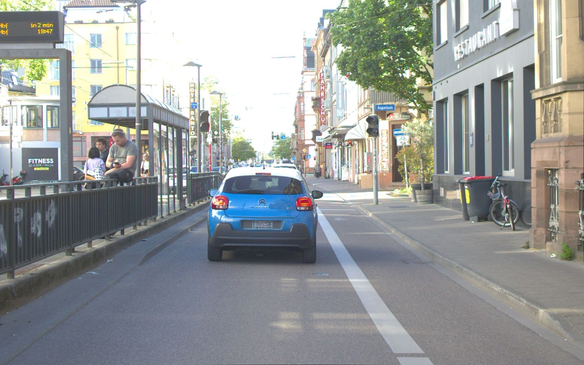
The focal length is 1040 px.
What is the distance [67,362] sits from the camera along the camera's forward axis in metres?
8.12

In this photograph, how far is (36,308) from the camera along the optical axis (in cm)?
1049

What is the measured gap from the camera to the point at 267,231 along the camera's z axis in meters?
15.3

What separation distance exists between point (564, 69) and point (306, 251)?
519 cm

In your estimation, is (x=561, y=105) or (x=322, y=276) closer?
(x=322, y=276)

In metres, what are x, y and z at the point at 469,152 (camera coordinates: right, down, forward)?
(5.23, -0.77, 30.47)

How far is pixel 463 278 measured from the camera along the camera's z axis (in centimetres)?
1457

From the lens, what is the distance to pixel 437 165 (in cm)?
3936

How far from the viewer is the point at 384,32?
43.0 metres

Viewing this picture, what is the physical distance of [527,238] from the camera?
60.5 ft

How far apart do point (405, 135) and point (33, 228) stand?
35.9m

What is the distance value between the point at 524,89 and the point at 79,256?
12.3 metres

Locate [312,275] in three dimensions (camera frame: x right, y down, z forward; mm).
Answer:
(315, 1315, 14328)

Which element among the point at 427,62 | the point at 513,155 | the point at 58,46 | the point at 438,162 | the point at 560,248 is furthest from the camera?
the point at 427,62

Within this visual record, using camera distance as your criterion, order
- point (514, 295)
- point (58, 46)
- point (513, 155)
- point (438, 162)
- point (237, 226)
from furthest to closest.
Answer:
point (438, 162) → point (513, 155) → point (237, 226) → point (58, 46) → point (514, 295)

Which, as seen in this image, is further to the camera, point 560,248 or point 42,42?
point 560,248

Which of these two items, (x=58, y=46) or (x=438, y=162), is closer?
(x=58, y=46)

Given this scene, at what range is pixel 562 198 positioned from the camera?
1676 cm

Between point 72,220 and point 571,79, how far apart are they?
7.66m

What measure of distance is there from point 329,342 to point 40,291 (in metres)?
3.62

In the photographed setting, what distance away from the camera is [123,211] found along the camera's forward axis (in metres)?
17.1

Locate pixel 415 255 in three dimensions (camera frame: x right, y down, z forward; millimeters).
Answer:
(2129, 1284, 17617)

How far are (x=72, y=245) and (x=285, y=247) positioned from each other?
12.8 ft
